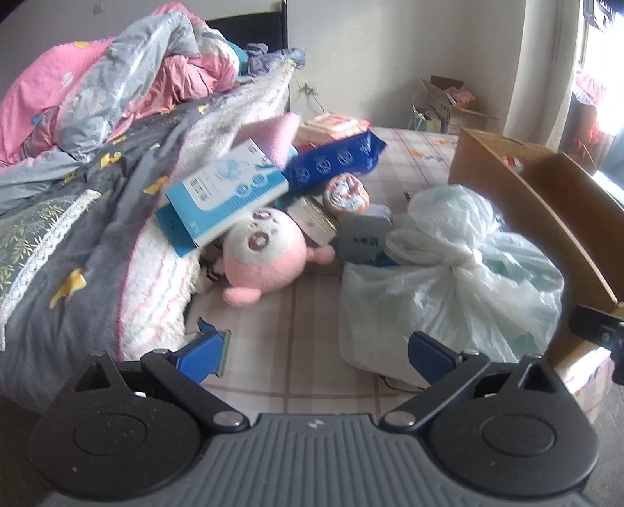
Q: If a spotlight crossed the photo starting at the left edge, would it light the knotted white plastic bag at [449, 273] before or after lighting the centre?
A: after
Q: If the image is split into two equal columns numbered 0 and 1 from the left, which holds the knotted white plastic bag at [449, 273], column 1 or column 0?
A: column 1
